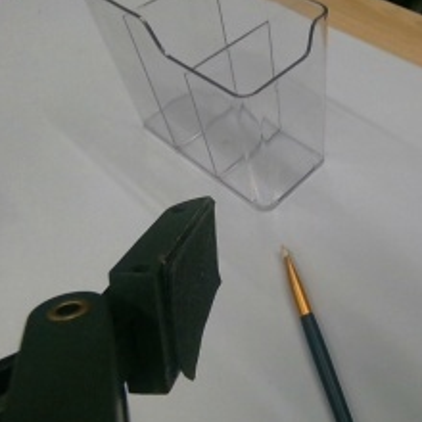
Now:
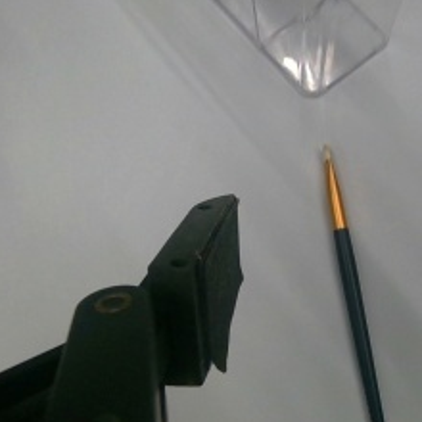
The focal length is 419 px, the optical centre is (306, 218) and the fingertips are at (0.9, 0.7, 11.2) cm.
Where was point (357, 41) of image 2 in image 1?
[298, 162]
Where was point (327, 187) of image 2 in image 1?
[288, 279]
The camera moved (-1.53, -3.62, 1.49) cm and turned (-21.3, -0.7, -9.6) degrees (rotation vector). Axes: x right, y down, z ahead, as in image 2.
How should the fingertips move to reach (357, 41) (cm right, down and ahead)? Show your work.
In image 1: (298, 162)
Lens distortion: small
Without the rotation = (298, 162) rotated by (21.3, 0.7, 9.6) degrees = (327, -13)
Disparity in y = -13 - 41 = -54 px
Pixels from centre = -13 - 218 = -231 px
Depth = (focal length × move down - pixels from centre × move ahead) / disparity = (419 × (-3.62) - (-231) × 1.49) / (-54) = (-1516.78 - (-344.19)) / (-54) = -1172.59 / (-54) = 21.7 cm
Right of the camera = (x - centre x) × depth / focal length = (357 - 306) × 21.7 / 419 = 2.6 cm
Down from the camera = (y - centre y) × depth / focal length = (41 - 218) × 21.7 / 419 = -9.2 cm
From the fingertips = (right, down, depth) - fingertips = (2.6, -9.2, 21.7) - (0.9, 0.7, 11.2) = (1.7, -9.9, 10.5) cm
Between the fingers? no
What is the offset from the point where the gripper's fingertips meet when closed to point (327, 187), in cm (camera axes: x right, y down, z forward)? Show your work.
In image 1: (288, 279)
Lens distortion: small
Without the rotation = (288, 279) rotated by (21.3, 0.7, 9.6) degrees = (296, 118)
Disparity in y = 118 - 187 = -69 px
Pixels from centre = 118 - 218 = -100 px
Depth = (focal length × move down - pixels from centre × move ahead) / disparity = (419 × (-3.62) - (-100) × 1.49) / (-69) = (-1516.78 - (-149)) / (-69) = -1367.78 / (-69) = 19.8 cm
Right of the camera = (x - centre x) × depth / focal length = (327 - 306) × 19.8 / 419 = 1.0 cm
Down from the camera = (y - centre y) × depth / focal length = (187 - 218) × 19.8 / 419 = -1.5 cm
From the fingertips = (right, down, depth) - fingertips = (1.0, -1.5, 19.8) - (0.9, 0.7, 11.2) = (0.1, -2.2, 8.6) cm
Between the fingers? no
